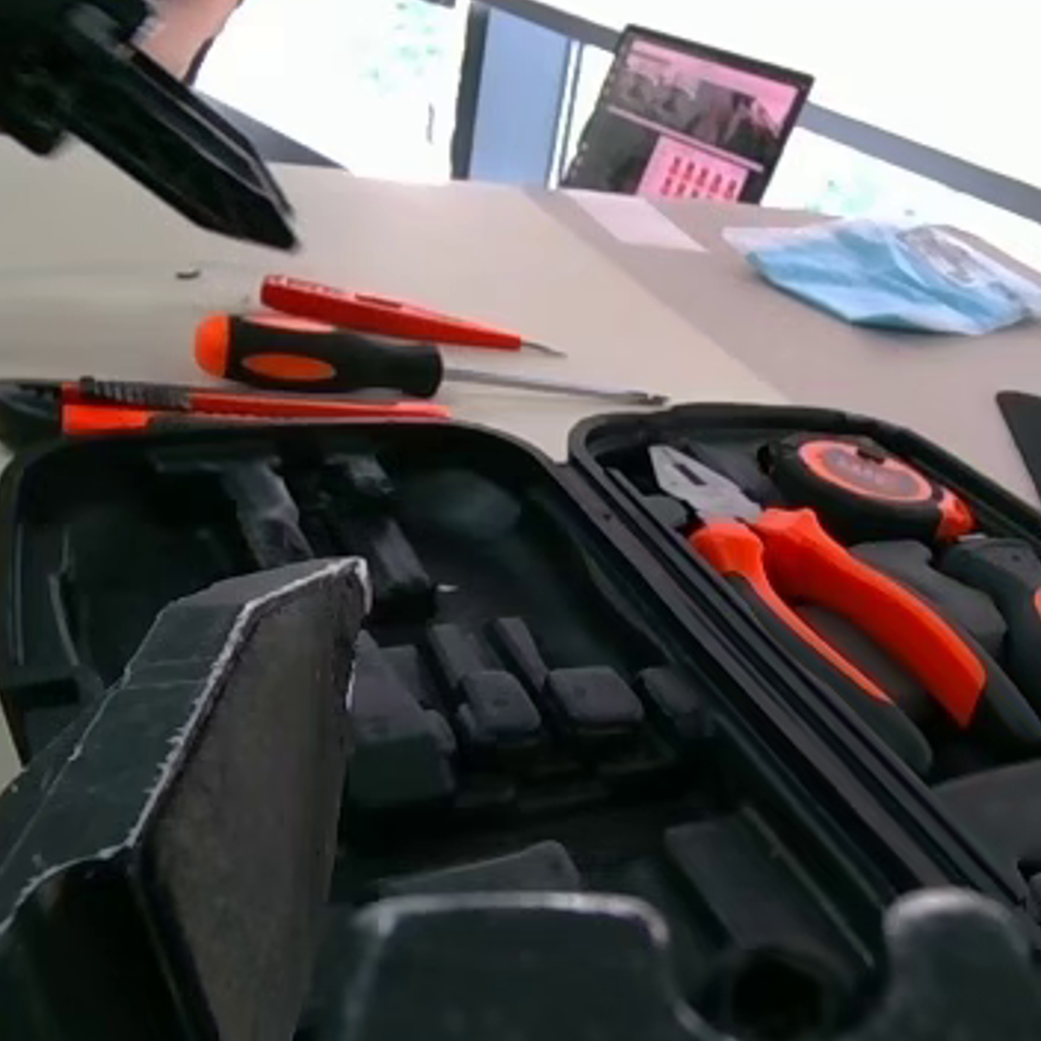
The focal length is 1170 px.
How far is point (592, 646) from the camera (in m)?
0.28
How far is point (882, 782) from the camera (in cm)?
24.1
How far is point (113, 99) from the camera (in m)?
0.34
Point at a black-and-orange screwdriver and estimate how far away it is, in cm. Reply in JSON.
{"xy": [264, 350], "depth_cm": 39.7}
